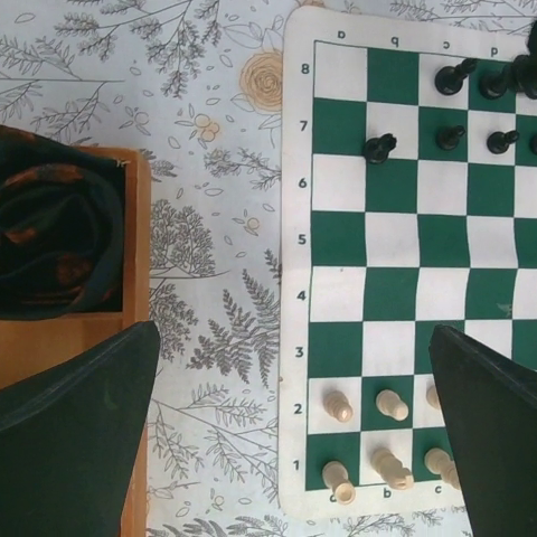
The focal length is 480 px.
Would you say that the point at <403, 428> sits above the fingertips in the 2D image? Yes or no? No.
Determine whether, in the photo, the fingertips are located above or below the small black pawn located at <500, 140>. Below.
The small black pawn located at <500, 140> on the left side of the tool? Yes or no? No.
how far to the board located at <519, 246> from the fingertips 251 mm.
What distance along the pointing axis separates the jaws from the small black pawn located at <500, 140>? 203 mm.
